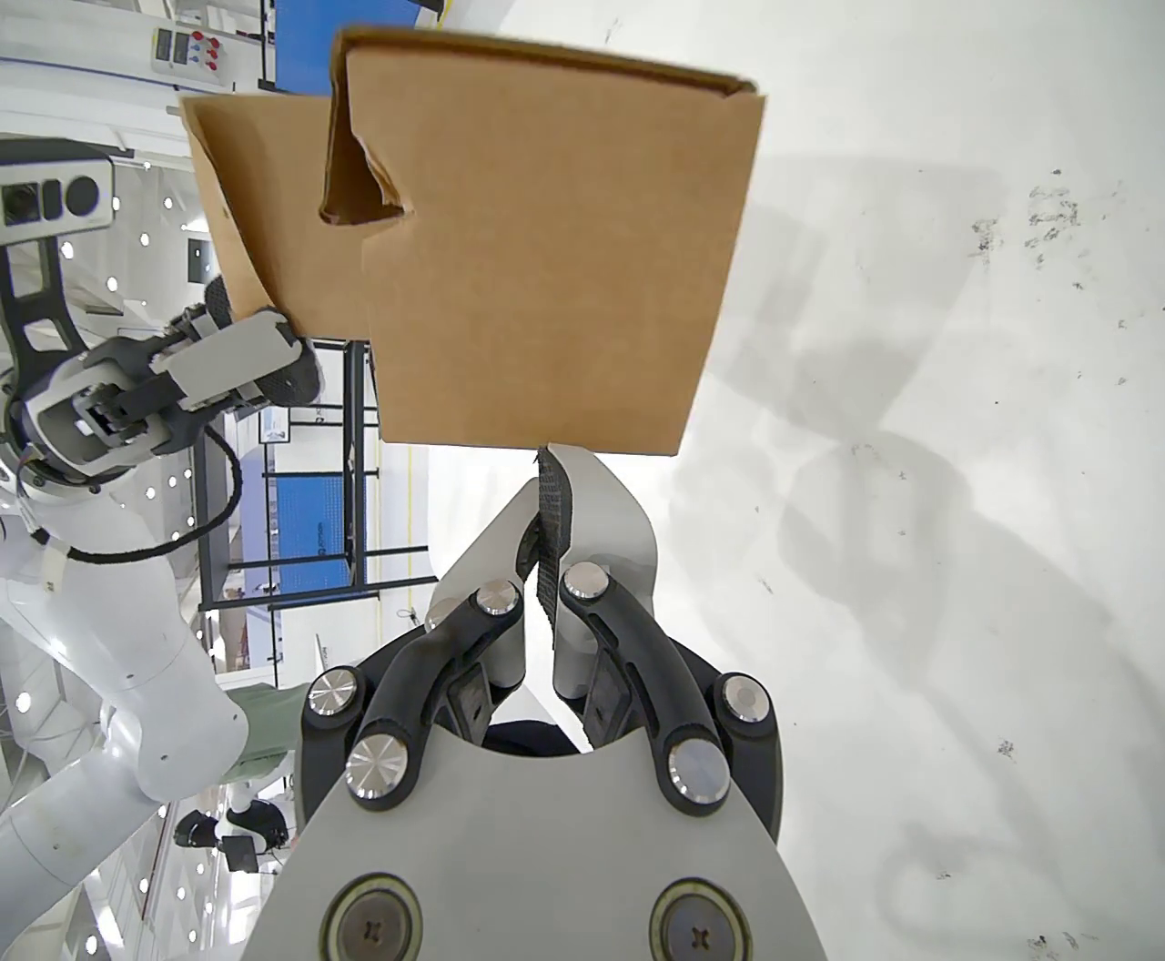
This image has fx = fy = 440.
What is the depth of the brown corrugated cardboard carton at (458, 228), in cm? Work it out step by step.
True size ≈ 9.4 cm
Endpoints: (435, 442), (480, 37)
Size in the image = √((480 - 435)² + (442 - 37)²) = 407 px
Distance = focal length · true size / size in the image = 440 · 9.4 / 407 = 10.2 cm
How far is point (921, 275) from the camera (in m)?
0.123
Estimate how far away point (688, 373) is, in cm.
12.6
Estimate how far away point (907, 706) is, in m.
0.128
